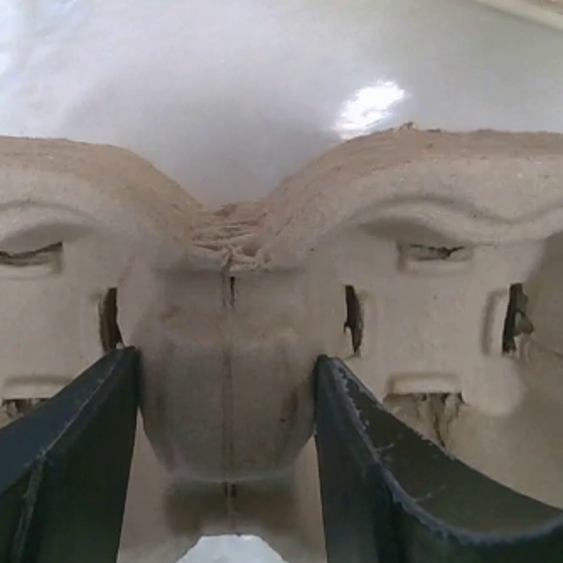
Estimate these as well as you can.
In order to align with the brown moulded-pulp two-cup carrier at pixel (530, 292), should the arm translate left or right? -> Right.
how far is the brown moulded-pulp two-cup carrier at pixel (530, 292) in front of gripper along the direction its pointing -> Roughly 2.8 centimeters.
